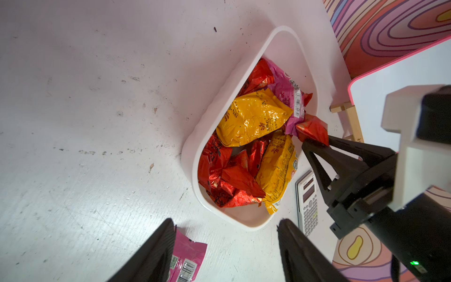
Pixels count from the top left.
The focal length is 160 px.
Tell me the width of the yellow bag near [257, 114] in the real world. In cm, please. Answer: Roughly 5.5 cm.
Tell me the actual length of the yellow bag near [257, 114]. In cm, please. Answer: Maybe 8.8 cm.
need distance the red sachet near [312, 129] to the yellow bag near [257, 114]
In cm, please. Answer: Roughly 8.2 cm.
